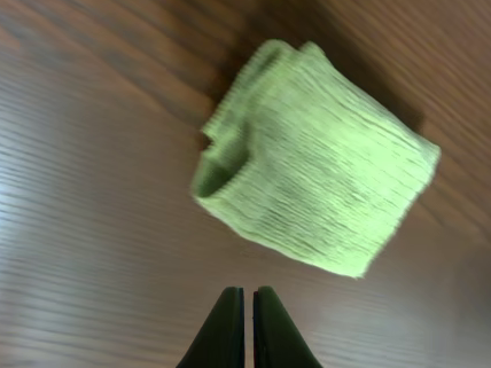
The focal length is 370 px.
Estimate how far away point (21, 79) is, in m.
0.18
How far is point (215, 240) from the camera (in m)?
0.26
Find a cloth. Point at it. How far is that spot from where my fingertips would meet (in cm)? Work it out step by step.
Where the fingertips would meet: pixel (239, 303), depth ≈ 9.5 cm
Cloth: pixel (314, 171), depth ≈ 22.0 cm
Forward = object depth − fingertip depth = 22.0 − 9.5 = 12.5 cm
Right of the fingertips ≈ 4.3 cm
Down from the fingertips ≈ -3.4 cm
Straight-line distance = √(forward² + right² + down²) = √(12.5² + 4.3² + (-3.4)²) = 13.6 cm
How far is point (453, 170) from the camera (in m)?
0.33
